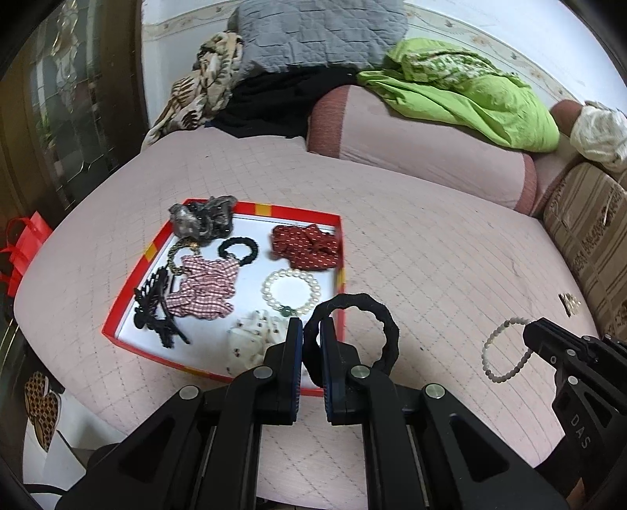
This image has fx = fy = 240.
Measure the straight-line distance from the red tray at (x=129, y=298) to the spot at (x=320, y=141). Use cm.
Around 61.3cm.
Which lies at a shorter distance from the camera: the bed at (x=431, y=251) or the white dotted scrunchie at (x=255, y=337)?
It looks like the white dotted scrunchie is nearer.
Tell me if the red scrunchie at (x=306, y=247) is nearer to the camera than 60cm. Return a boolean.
true
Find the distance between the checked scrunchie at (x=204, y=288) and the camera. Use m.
Around 0.247m.
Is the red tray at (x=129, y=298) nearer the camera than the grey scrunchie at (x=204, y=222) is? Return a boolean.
true
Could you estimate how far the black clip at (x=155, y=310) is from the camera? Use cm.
Depth: 23.3cm.
